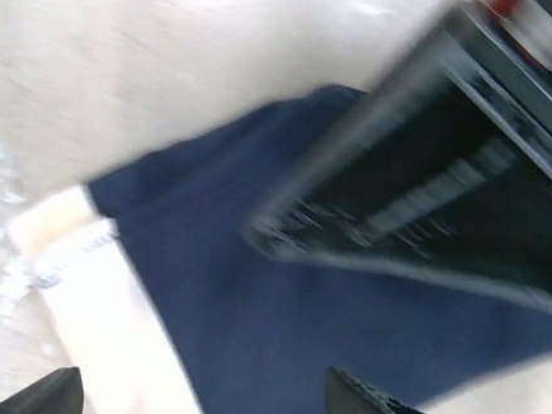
* **point (296, 302) observed depth:** 23.6 cm
* **3D distance between point (85, 70) and point (155, 371):** 13.1 cm
* **point (404, 221) z distance from camera:** 14.6 cm
